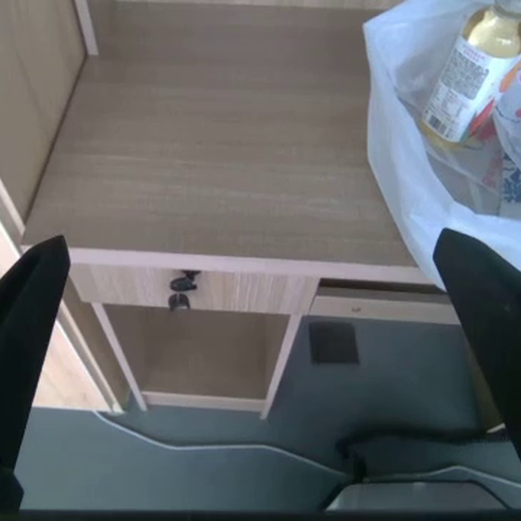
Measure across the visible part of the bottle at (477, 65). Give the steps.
Actual size ~ 6.8 cm
Endpoints: (451, 50), (509, 84)
Size in the image = sqrt((509 - 451)**2 + (84 - 50)**2) = 67 px
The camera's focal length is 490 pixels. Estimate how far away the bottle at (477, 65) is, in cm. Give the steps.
Distance from the camera = focal length * actual size / size in the image = 490 * 6.8 / 67 = 49.7 cm
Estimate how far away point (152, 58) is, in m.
0.659
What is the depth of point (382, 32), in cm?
52.5
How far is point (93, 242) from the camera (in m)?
0.489
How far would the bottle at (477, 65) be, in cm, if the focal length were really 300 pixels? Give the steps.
Distance from the camera = focal length * actual size / size in the image = 300 * 6.8 / 67 = 30.4 cm
